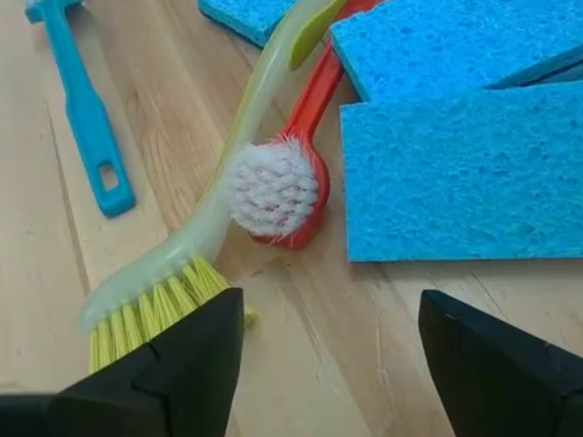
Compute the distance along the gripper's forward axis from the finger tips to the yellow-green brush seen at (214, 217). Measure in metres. 0.075
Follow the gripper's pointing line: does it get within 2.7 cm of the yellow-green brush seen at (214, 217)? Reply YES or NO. NO.
